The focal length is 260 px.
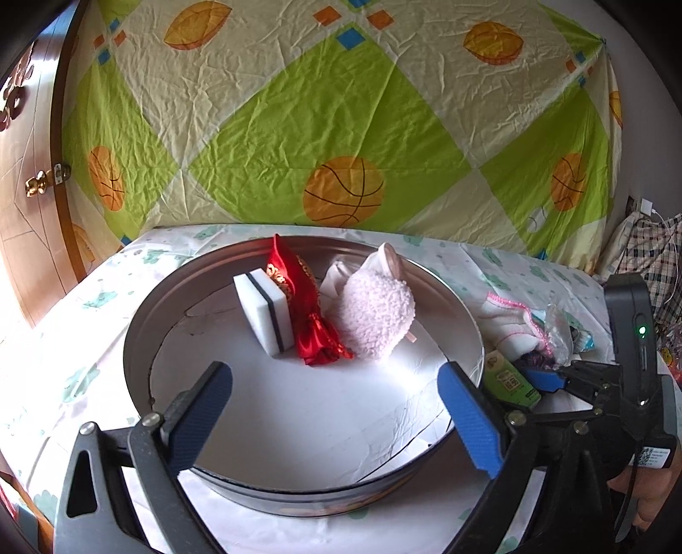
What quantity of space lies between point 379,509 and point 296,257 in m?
0.214

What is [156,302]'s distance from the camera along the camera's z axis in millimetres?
193

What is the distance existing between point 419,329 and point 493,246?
1.331 feet

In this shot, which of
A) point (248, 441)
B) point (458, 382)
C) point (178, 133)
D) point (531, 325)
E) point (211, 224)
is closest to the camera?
point (458, 382)

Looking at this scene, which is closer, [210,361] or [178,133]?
[210,361]

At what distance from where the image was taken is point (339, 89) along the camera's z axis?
1.101 ft

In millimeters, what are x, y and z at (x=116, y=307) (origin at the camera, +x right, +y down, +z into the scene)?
(-289, 22, 258)

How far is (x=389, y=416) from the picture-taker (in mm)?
175

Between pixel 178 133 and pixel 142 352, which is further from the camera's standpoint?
pixel 178 133

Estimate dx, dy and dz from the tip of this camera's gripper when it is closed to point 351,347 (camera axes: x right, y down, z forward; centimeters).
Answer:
(1.5, 1.2, 8.5)

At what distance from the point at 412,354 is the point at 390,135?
35.9 centimetres

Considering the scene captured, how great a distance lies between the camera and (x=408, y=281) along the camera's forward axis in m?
0.266

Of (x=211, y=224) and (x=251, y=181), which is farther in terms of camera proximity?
(x=211, y=224)

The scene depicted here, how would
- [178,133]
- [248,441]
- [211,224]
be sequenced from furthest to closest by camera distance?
1. [211,224]
2. [178,133]
3. [248,441]

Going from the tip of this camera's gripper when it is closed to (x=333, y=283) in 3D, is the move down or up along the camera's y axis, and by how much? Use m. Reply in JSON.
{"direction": "up", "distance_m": 0.044}

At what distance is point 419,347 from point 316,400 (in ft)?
0.369

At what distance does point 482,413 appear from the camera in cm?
7.1

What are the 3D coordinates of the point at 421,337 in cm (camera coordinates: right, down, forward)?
(8.8, 4.6, 24.8)

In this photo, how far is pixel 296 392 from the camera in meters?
0.192

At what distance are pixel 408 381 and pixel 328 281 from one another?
0.473 ft

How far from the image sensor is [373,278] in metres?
0.224

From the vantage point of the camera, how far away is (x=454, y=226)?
501 millimetres

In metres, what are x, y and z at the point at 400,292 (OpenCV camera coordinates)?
(0.054, 0.001, 0.207)

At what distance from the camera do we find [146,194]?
427 millimetres

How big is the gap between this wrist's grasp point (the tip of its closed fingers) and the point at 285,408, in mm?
79

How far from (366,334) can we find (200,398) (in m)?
0.147

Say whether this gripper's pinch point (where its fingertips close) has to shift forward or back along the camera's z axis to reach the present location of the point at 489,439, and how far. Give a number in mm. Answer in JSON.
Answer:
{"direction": "back", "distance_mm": 68}
